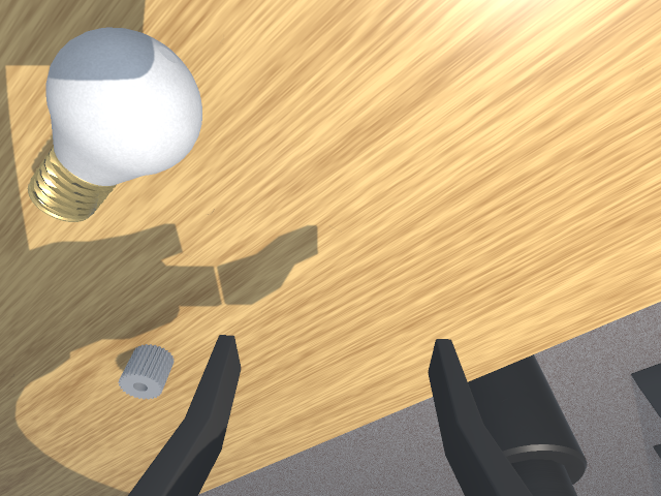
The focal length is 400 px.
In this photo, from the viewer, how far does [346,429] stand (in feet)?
1.05

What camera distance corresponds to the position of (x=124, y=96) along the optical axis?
0.12 meters

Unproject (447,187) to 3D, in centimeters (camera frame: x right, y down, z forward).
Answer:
(5.6, -2.9, 19.1)

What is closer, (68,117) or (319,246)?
(68,117)

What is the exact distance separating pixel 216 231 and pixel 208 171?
0.04 m

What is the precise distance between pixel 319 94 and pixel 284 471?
2.08 metres

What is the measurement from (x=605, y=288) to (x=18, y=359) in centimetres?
37.9

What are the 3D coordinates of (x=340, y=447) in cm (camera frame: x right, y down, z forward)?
(4.4, 88.7, 175.9)

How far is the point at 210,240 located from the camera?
0.21 metres

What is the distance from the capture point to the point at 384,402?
0.30 meters

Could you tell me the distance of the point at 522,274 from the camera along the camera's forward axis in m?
0.22

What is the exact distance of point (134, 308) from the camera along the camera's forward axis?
9.52 inches

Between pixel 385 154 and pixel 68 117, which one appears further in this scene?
pixel 385 154

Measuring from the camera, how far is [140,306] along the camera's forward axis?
24.1cm

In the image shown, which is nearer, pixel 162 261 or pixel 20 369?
pixel 162 261

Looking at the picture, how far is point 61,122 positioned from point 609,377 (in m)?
1.79

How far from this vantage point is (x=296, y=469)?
6.180 feet
